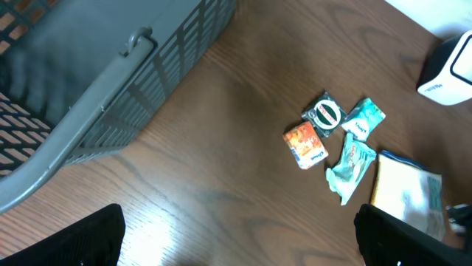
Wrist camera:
Straight-line distance, the package located at (302, 140) to the snack bag located at (366, 117): fourteen centimetres.
The width across the package located at (302, 140) works out to five centimetres.
From one end to the other, the package located at (302, 140) is roughly eight centimetres.
